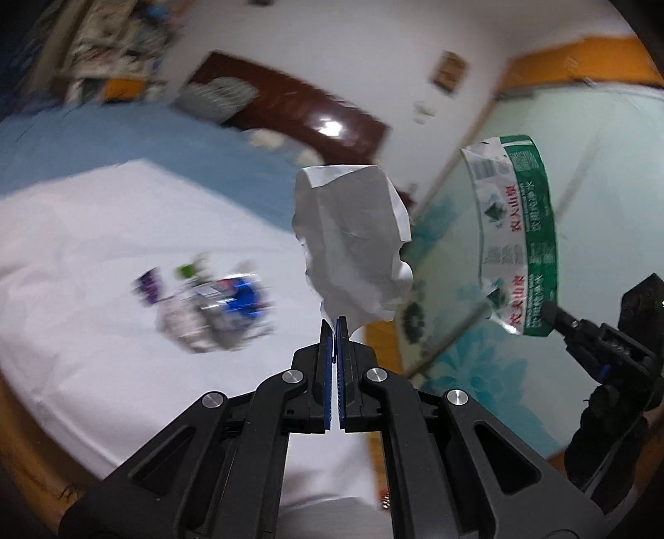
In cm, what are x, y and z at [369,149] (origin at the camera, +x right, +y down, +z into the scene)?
(32.5, -102.9, 204.6)

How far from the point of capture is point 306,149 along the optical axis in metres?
1.82

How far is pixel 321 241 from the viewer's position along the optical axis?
114 mm

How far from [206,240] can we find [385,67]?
2292mm

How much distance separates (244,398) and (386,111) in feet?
8.03

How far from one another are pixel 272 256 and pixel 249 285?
0.22 meters

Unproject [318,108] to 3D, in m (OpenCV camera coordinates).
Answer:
(-0.118, -1.391, 1.924)

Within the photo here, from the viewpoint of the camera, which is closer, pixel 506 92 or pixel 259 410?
pixel 259 410

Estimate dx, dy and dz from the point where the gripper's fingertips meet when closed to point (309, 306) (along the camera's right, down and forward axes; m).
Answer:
(-0.045, 0.040, 0.369)

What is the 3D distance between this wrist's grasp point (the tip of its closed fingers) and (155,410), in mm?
222

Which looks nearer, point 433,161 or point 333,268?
point 333,268

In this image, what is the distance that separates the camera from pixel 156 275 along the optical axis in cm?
34.9

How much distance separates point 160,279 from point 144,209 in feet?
0.86

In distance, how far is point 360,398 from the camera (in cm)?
7.7

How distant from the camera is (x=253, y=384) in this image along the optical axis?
0.29 m

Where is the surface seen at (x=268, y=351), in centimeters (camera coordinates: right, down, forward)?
(-9.2, 12.0, 34.8)

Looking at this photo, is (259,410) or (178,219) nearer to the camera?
(259,410)

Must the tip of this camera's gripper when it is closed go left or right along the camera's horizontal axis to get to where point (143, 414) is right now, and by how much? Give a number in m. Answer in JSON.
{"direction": "left", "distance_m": 0.191}

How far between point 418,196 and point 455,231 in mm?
868

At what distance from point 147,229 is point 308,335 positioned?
0.40 m

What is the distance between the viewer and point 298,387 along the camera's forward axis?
0.256 feet

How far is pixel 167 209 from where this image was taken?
528mm

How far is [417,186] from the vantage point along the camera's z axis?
7.447 feet

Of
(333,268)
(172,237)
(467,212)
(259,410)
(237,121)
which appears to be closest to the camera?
(259,410)

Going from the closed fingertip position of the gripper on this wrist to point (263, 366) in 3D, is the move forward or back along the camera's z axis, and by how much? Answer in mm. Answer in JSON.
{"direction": "forward", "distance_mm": 190}

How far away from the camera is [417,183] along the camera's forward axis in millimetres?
2258

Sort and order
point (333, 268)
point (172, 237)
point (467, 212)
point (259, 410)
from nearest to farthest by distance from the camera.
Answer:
point (259, 410), point (333, 268), point (172, 237), point (467, 212)
